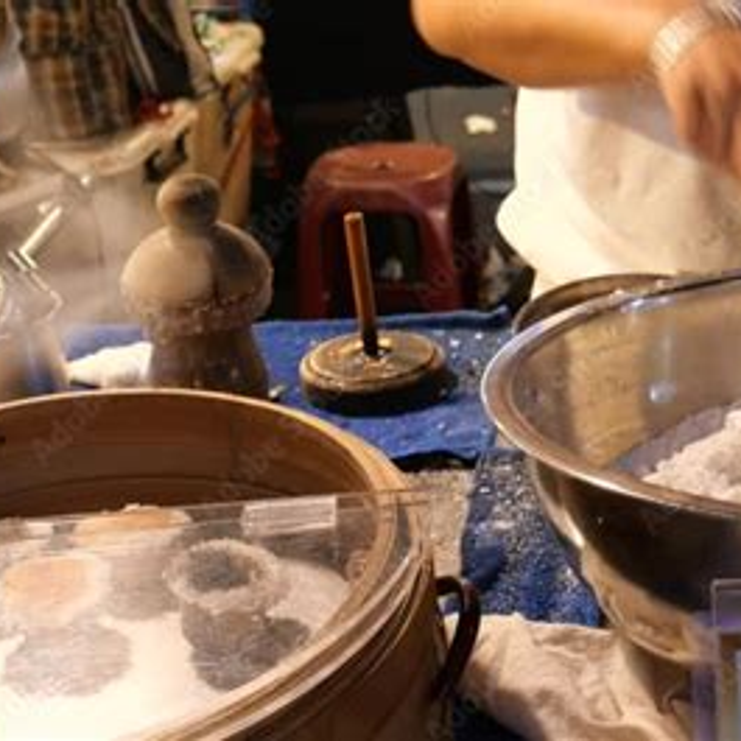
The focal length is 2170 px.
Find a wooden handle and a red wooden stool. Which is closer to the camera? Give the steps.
Wooden handle: pixel (362, 281), depth ~ 203.6 cm
Red wooden stool: pixel (387, 194), depth ~ 372.9 cm
Comparison: 203.6 < 372.9
Closer to the camera: wooden handle
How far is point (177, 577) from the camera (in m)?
1.491
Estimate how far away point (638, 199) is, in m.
2.066
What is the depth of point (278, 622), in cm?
146.6
